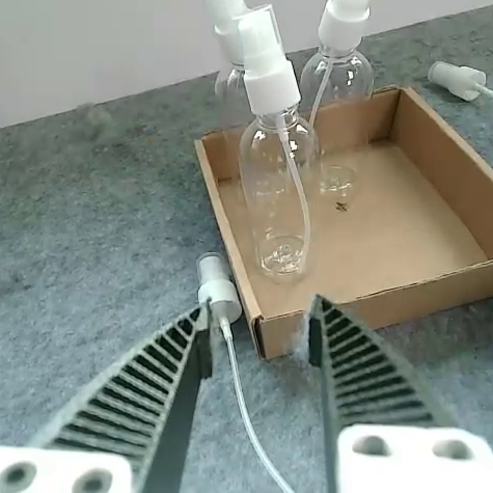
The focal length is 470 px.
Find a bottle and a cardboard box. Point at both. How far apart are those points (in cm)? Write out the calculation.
Bottle: at (279, 142), depth ≈ 21.6 cm
Cardboard box: at (436, 236), depth ≈ 28.1 cm
Gap across the image ≈ 10.8 cm
Depth gap = 28.1 - 21.6 = 6.5 cm
Straight-line distance = sqrt(gap across the image^2 + depth gap^2) = sqrt(10.8^2 + 6.5^2) = 12.6 cm
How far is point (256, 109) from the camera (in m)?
0.206
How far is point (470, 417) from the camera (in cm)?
21.4
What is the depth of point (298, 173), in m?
0.227
